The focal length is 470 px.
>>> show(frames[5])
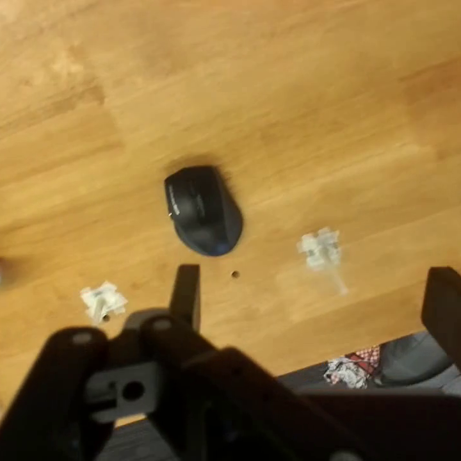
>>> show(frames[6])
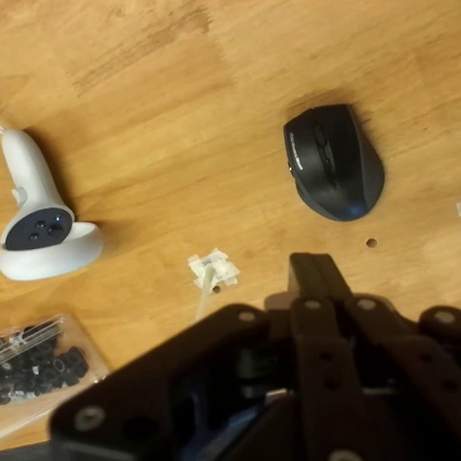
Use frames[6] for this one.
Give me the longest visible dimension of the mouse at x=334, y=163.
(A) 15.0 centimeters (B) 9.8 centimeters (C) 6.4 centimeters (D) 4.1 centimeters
B
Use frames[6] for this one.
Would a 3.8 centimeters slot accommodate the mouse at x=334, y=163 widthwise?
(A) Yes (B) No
B
